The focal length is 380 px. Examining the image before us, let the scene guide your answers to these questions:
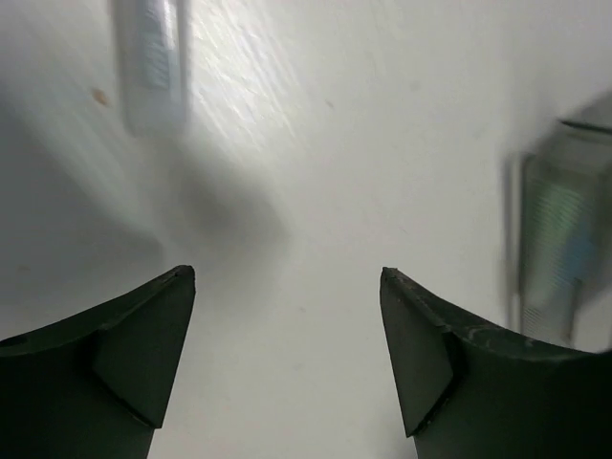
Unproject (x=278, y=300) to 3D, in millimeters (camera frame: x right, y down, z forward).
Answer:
(-12, 40, 226)

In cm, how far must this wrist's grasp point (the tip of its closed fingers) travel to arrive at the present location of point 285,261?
6.6

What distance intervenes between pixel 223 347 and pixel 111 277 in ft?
0.261

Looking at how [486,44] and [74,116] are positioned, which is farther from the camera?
[486,44]

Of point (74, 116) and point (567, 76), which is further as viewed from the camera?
point (567, 76)

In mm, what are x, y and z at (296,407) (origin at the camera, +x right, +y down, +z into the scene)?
(-1, 130, 277)

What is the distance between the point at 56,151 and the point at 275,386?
0.637 feet

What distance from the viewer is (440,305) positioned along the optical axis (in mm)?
101

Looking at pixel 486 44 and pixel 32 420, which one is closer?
pixel 32 420

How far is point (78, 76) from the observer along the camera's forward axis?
0.453 ft

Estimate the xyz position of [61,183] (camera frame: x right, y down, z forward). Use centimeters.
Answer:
(-9.6, -2.0, 15.0)

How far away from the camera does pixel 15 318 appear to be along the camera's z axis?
0.165m

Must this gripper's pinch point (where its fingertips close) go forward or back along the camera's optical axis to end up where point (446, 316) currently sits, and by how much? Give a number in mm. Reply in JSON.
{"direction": "back", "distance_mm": 57}

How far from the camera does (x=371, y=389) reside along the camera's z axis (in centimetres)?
30.9

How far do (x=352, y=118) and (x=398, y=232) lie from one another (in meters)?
0.086

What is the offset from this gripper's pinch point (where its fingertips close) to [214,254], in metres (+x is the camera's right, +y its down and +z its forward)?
(-0.038, -0.006, 0.045)

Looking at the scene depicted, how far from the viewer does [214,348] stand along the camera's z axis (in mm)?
220

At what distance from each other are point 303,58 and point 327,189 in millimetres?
68

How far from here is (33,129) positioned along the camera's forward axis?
0.456 ft

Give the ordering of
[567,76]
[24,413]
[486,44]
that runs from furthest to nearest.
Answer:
[567,76]
[486,44]
[24,413]

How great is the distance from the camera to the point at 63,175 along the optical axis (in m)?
0.149

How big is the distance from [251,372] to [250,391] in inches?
0.66

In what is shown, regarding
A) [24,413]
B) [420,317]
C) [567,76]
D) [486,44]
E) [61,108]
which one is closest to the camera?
[24,413]

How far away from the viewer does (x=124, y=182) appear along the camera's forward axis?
0.161 metres

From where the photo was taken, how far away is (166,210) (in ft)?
0.570

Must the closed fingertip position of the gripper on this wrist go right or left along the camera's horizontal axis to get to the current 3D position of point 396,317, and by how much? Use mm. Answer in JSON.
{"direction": "right", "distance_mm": 37}

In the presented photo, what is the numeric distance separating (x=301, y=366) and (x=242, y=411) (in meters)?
0.050
